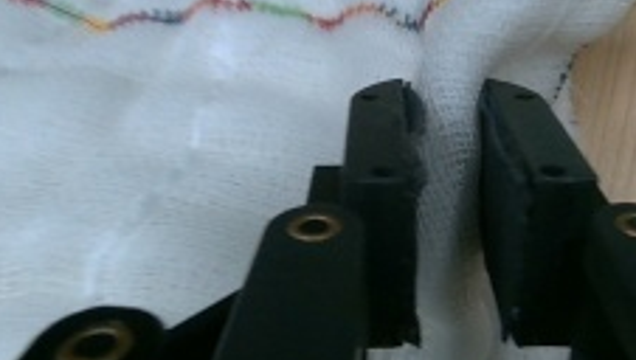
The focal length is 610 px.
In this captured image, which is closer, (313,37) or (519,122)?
(519,122)

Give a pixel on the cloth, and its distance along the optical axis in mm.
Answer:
(226,161), 112 mm

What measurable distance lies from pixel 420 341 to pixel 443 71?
4.5cm

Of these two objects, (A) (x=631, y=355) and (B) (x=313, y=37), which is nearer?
(A) (x=631, y=355)

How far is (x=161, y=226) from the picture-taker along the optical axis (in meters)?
0.107

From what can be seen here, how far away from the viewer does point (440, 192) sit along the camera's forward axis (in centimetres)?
9.9

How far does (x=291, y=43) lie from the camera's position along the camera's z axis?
0.453ft

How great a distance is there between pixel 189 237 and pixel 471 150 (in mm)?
49

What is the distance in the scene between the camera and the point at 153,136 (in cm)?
13.2

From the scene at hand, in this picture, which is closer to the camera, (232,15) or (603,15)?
(603,15)

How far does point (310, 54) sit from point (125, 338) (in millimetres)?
83

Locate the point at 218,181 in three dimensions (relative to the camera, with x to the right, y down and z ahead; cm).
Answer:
(-1.7, 0.0, 10.9)

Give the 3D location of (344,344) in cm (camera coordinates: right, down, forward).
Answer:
(0.3, 1.5, 5.8)

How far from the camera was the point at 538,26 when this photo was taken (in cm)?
10.1

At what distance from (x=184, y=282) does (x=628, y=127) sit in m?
0.092

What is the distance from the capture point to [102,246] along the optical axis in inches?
4.39

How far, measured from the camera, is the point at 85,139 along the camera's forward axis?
0.443 ft

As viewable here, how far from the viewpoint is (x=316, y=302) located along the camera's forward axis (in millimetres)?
63
